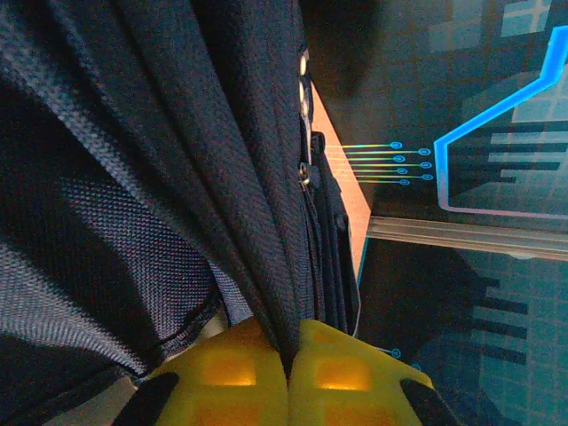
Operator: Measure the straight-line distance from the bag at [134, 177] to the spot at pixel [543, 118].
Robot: 48.8 cm
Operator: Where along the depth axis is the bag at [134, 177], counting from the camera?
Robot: 6.2 cm
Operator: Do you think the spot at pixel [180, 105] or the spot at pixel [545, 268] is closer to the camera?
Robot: The spot at pixel [180, 105]
